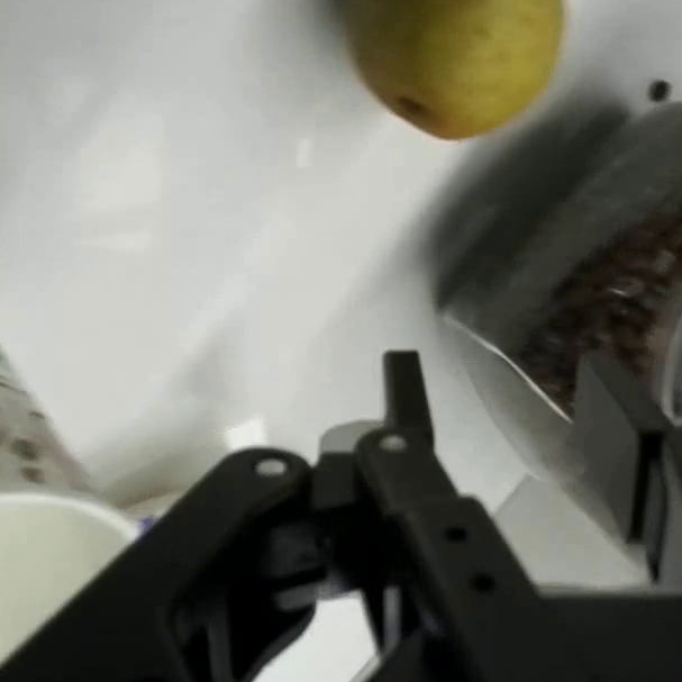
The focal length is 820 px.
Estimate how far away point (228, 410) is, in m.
0.338
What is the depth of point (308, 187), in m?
0.295
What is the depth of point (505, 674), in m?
0.073
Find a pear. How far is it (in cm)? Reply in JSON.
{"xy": [453, 5], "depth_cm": 21.3}
